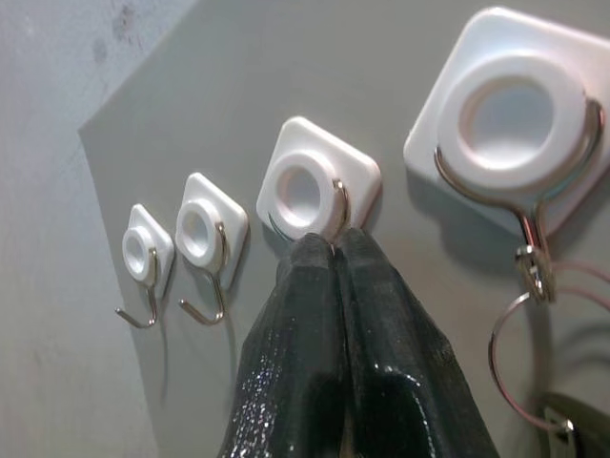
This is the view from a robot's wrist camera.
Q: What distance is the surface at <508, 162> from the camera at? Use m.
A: Maybe 0.082 metres.
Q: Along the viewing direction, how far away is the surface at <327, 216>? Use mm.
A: 116 millimetres.
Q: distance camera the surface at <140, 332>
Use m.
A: I'd say 0.218 metres.
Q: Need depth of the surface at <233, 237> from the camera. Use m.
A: I'd say 0.149 metres.
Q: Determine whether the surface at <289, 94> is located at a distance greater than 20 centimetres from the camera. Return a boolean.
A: false
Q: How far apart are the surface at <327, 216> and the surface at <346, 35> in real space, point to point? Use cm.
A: They're about 5.0 centimetres apart.
